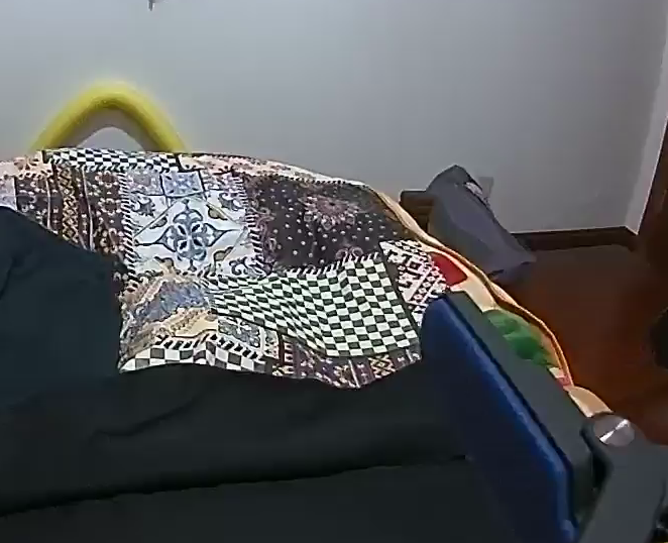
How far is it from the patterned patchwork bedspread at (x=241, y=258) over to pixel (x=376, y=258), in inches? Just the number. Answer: 7.9
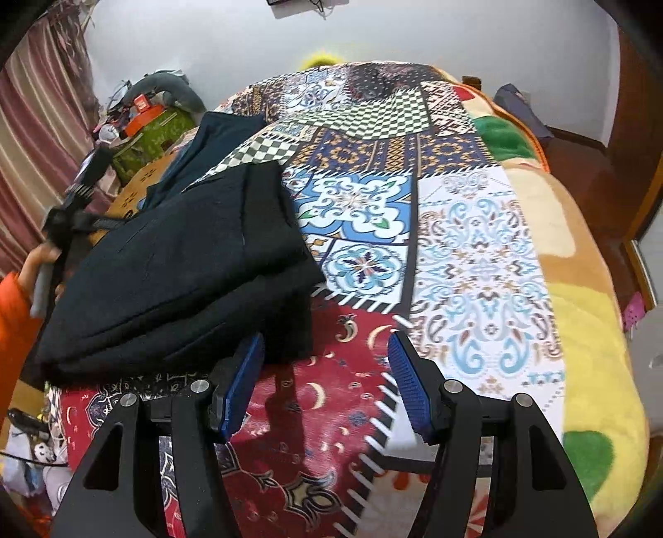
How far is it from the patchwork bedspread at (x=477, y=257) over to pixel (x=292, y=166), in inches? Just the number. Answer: 10.6
